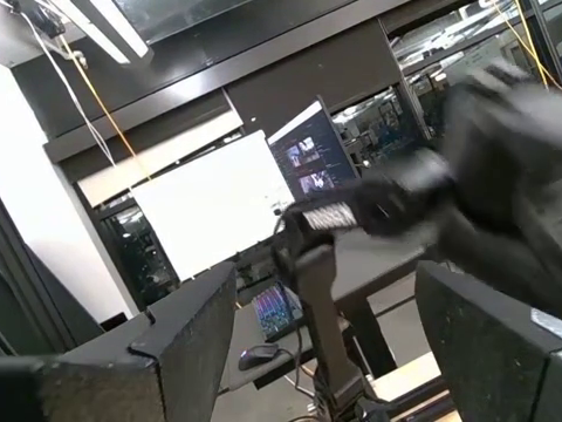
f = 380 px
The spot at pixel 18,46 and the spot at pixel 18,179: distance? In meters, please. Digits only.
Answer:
1.14
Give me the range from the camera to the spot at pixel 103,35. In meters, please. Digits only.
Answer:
2.05
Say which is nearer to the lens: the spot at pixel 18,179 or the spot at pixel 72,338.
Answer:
spot at pixel 72,338
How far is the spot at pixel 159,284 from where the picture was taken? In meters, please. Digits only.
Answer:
3.65
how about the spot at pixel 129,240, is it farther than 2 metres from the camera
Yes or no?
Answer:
Yes
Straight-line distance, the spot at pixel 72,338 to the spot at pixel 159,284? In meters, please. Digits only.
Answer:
3.17
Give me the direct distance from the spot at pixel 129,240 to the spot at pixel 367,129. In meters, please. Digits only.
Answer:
2.50
